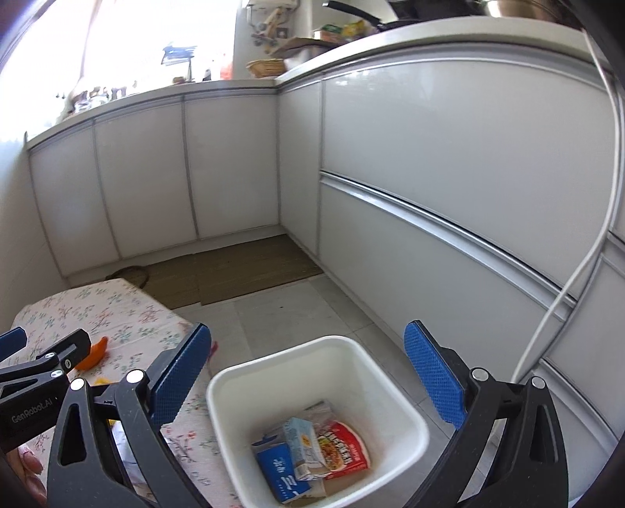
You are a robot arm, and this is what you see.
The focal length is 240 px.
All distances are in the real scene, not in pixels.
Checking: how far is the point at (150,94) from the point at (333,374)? about 42.4 in
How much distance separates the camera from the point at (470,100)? about 9.8 in
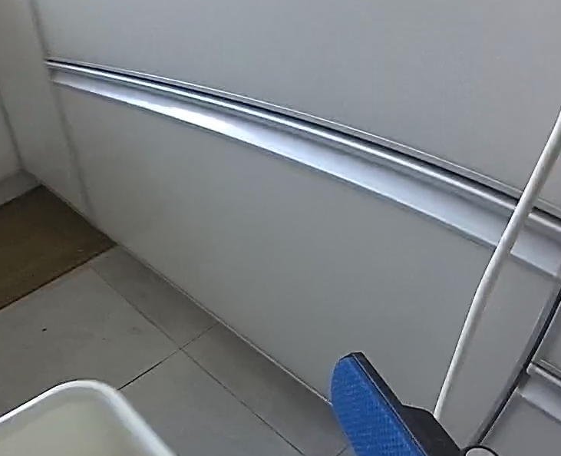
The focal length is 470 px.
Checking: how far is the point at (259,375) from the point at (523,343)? about 17.3 in
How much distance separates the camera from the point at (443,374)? about 14.7 in
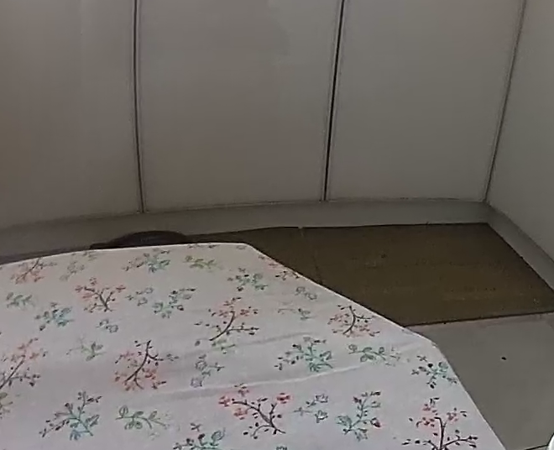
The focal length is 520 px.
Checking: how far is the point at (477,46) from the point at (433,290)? about 21.4 in
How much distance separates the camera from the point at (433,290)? about 38.7 in
